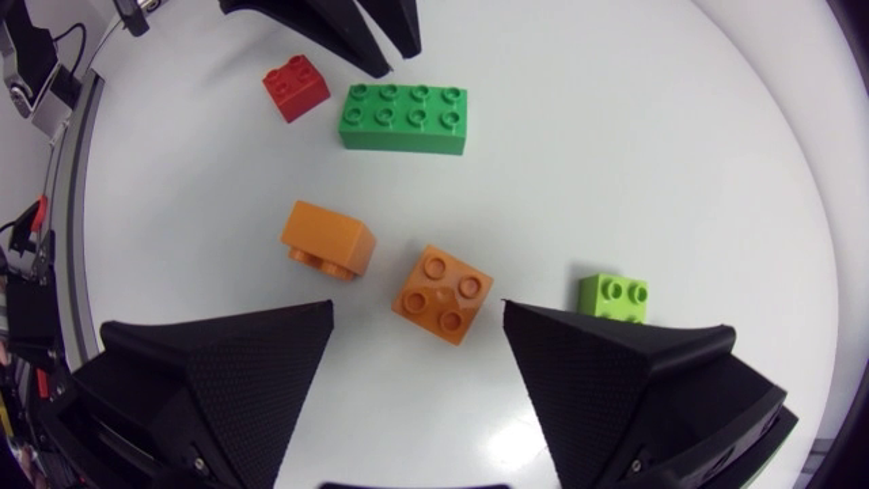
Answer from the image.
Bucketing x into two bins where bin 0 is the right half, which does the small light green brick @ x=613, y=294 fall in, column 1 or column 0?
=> Column 0.
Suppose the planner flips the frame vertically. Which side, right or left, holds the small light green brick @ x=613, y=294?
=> Right.
